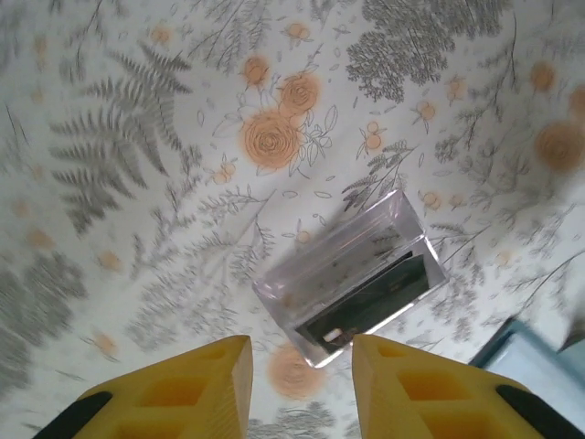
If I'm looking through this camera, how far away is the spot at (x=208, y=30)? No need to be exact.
Approximately 28cm.
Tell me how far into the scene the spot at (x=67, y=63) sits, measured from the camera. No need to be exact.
Maybe 28cm.
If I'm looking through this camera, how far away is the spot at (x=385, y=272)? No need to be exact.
It's roughly 22cm from the lens.
